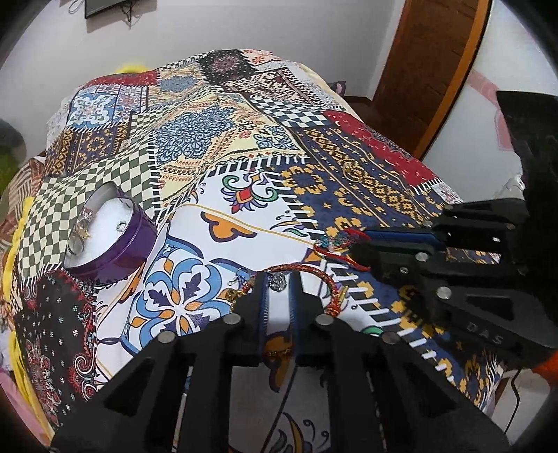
depth from camera for pixel (329, 330)
No need to be exact. -> approximately 3 in
depth from camera for pixel (181, 155)
No need to be exact. -> approximately 9 in
depth from camera for pixel (277, 184)
No need to be exact. -> approximately 7 in
depth from camera for pixel (160, 127)
No need to be exact. -> approximately 10 in
depth from camera for pixel (405, 221)
No need to be exact. -> approximately 6 in
depth from camera for pixel (374, 177)
No need to be exact. -> approximately 9 in
